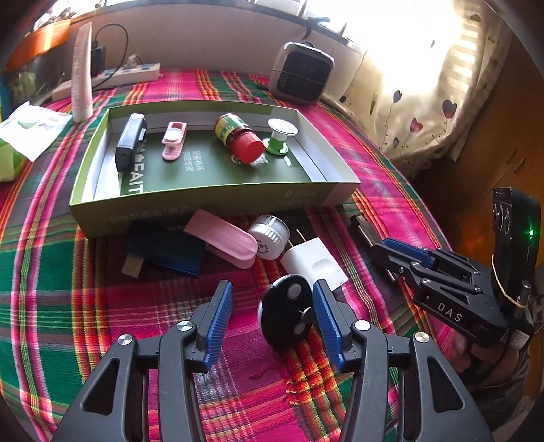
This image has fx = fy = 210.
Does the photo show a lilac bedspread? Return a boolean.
False

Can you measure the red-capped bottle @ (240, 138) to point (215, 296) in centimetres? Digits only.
14.6

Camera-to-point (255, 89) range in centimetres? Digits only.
37.8

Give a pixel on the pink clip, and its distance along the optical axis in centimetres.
(173, 139), 15.7 cm

